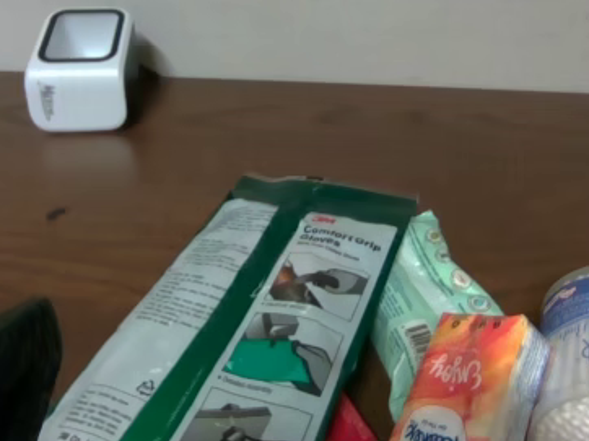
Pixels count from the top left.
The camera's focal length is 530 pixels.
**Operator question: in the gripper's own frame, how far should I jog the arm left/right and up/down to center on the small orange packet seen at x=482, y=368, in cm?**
You'd move 7 cm right and 11 cm down.

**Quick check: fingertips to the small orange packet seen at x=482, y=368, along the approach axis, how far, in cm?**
About 9 cm, forward only.

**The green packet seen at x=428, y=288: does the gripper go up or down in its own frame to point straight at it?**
Go down.

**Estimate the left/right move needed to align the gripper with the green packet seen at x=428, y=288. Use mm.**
Estimate: 62 mm right.

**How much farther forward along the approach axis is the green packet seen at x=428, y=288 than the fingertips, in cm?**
Roughly 18 cm ahead of the tips.

